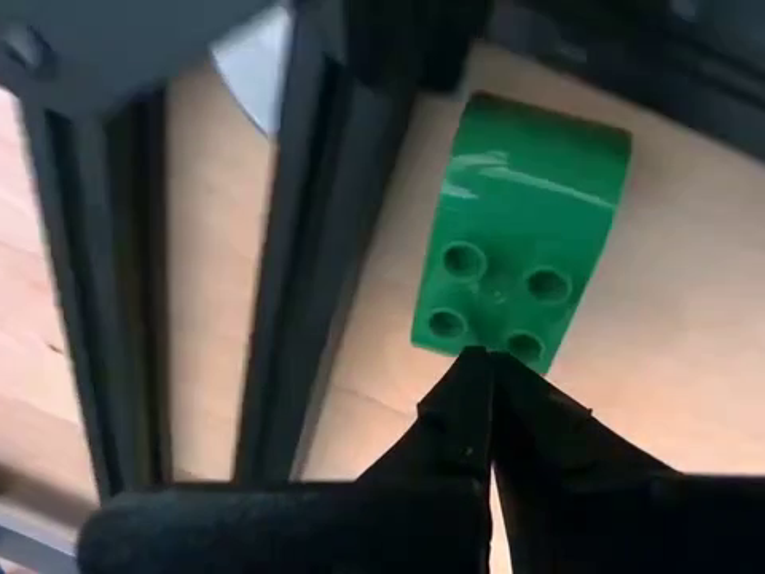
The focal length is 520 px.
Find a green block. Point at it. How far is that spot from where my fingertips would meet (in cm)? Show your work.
Where the fingertips would meet: pixel (485, 382), depth ≈ 11.0 cm
Green block: pixel (534, 177), depth ≈ 9.4 cm
Forward = object depth - fingertip depth = 9.4 - 11.0 = -1.6 cm
Right of the fingertips ≈ 0.8 cm
Down from the fingertips ≈ -4.0 cm
Total distance = √(forward² + right² + down²) = √((-1.6)² + 0.8² + (-4.0)²) = 4.4 cm
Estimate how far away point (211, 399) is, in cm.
18.1
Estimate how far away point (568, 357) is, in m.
0.135
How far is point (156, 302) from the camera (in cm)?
15.1
